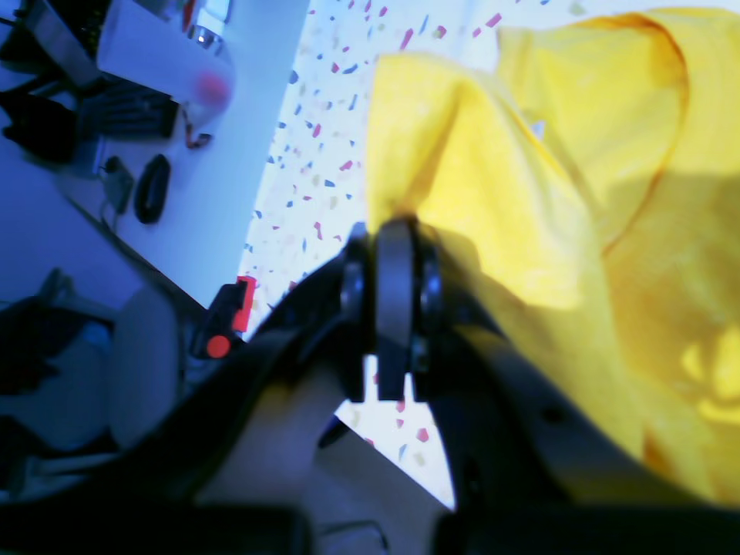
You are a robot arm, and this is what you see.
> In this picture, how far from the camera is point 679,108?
About 18 centimetres from the camera.
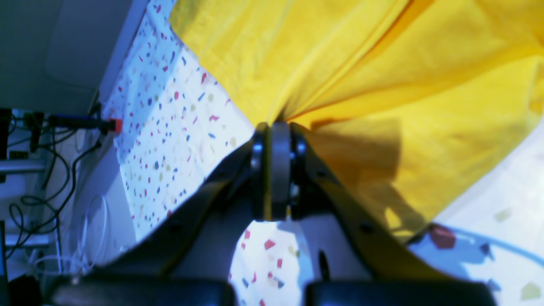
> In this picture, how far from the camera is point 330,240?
About 7 centimetres from the camera.
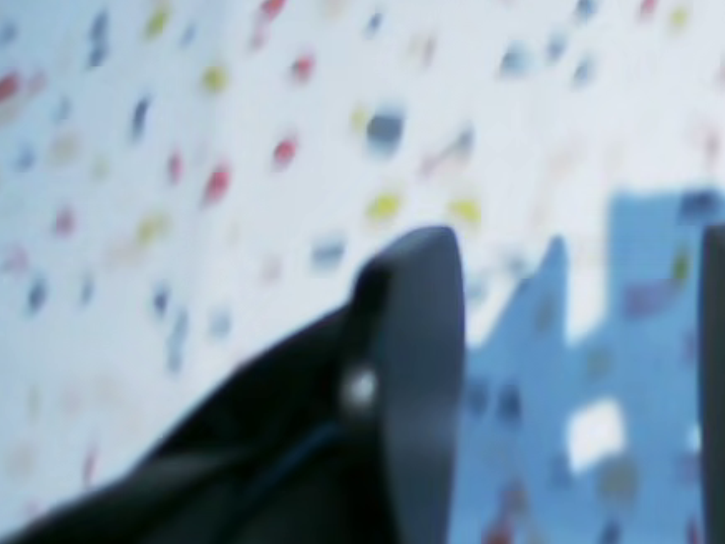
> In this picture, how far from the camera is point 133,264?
About 31 centimetres from the camera.
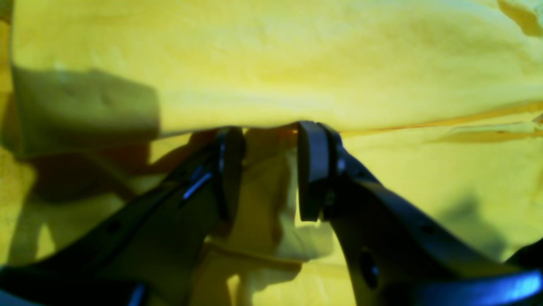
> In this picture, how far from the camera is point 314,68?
About 13 centimetres from the camera.
